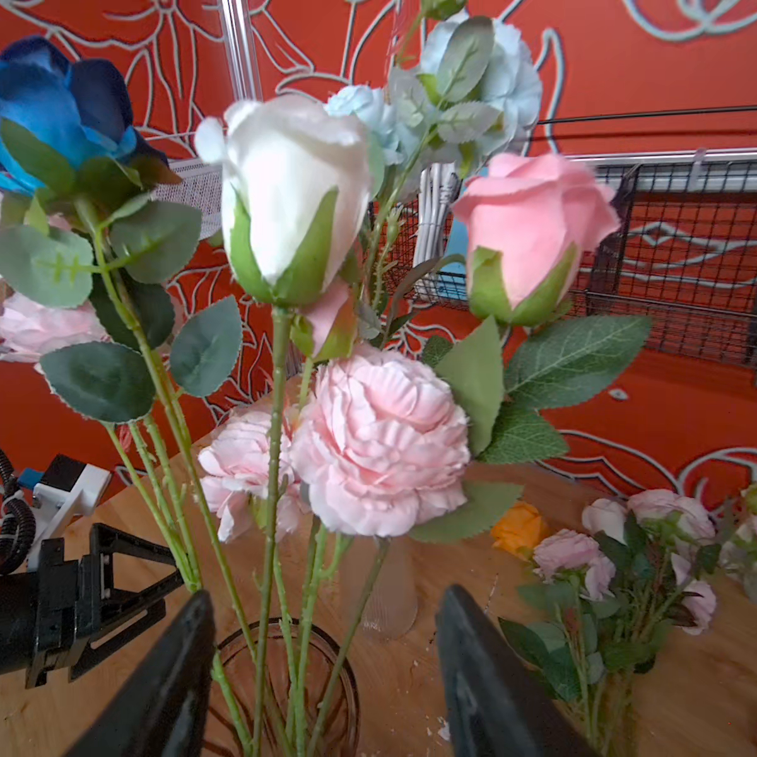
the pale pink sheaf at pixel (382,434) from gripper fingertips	6.9 cm
